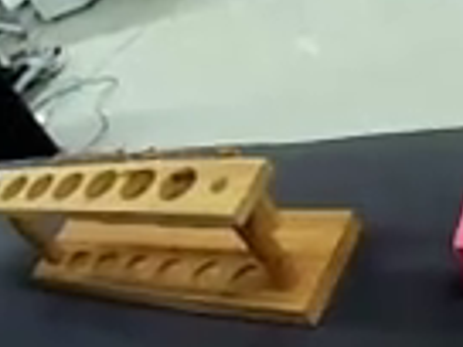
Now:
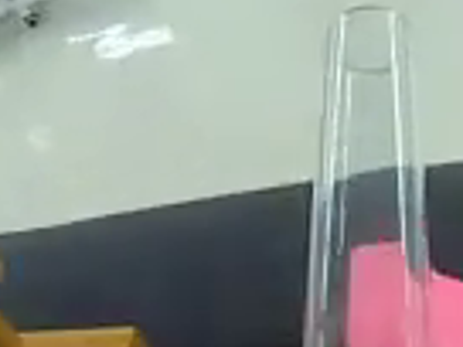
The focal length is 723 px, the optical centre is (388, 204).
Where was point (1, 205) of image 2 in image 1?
[269, 105]
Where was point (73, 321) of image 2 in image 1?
[310, 204]
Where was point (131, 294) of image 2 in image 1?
[353, 189]
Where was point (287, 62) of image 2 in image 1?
out of view
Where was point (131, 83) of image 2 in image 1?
out of view
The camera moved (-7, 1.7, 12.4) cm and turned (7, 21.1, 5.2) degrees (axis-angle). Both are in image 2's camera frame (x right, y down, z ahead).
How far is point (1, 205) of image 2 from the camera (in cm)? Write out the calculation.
Same point in image 1: (269, 105)
Lens distortion: too large to triangulate
Depth ≈ 176.9 cm
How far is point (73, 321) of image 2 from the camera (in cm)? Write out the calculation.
Same point in image 1: (310, 204)
Lens distortion: too large to triangulate
Depth ≈ 25.3 cm
